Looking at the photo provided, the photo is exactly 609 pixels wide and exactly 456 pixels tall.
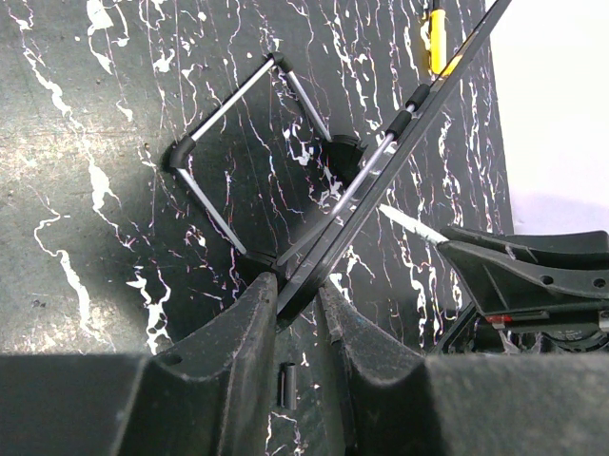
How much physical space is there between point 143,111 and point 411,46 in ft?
1.266

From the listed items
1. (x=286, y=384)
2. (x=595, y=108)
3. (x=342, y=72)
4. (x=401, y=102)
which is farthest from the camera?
(x=595, y=108)

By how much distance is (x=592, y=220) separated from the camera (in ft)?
2.457

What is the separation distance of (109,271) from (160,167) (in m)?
0.080

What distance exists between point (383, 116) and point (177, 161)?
0.929 ft

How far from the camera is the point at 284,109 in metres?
0.376

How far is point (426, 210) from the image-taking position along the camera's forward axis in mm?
564

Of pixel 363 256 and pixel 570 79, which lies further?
pixel 570 79

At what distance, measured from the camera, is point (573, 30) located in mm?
670

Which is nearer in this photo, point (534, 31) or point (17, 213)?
point (17, 213)

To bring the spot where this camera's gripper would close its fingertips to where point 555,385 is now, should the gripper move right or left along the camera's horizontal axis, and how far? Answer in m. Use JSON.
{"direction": "right", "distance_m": 0.023}

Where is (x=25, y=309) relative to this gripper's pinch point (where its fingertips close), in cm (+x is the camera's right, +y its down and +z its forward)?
(-15.7, 2.8, 8.3)

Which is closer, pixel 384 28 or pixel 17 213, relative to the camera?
pixel 17 213

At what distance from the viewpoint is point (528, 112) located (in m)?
0.754

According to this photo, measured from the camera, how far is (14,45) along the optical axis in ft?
0.752

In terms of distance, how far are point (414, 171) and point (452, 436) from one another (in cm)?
53.4

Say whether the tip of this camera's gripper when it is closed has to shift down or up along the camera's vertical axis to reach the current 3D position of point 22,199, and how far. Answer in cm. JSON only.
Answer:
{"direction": "up", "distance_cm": 3.5}

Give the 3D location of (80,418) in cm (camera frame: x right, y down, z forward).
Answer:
(-1.7, 1.4, 3.0)

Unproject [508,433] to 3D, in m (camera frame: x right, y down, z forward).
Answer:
(0.015, 0.015, 0.030)

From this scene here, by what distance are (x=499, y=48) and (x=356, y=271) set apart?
22.14 inches

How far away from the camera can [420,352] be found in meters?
0.557

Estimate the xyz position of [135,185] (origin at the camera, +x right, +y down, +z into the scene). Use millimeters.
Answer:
(-115, -29, 279)

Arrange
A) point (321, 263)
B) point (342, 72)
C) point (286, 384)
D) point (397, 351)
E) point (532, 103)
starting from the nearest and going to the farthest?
1. point (397, 351)
2. point (321, 263)
3. point (286, 384)
4. point (342, 72)
5. point (532, 103)

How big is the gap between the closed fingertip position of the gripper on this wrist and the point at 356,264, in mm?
311

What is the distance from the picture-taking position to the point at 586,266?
1.033ft

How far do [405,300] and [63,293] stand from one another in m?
0.398

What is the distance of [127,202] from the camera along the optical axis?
0.904 feet
